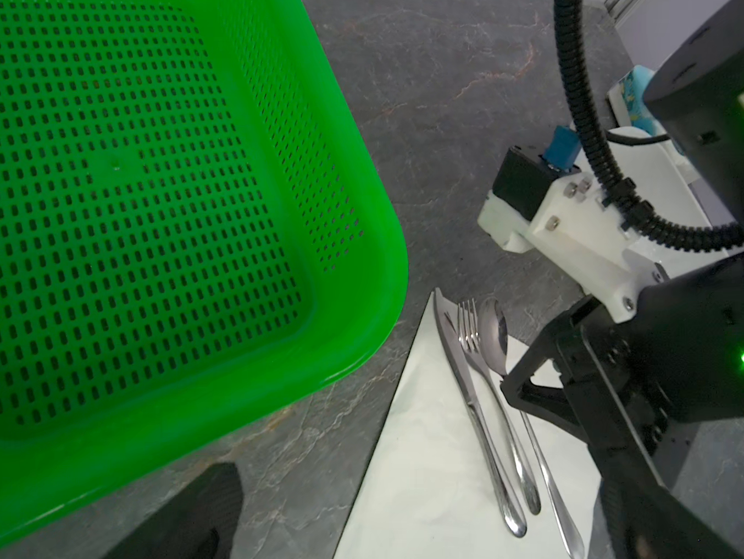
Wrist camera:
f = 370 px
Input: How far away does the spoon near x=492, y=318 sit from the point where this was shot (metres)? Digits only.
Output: 0.339
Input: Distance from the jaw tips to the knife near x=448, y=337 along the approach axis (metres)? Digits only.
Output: 0.197
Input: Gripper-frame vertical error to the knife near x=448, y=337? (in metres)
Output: down: 0.099
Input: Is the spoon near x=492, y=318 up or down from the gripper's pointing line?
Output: down
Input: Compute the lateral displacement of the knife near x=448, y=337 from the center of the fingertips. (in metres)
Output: right: 0.034
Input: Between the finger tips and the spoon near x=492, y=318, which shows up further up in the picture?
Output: the spoon near x=492, y=318
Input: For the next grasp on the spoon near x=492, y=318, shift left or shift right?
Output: right
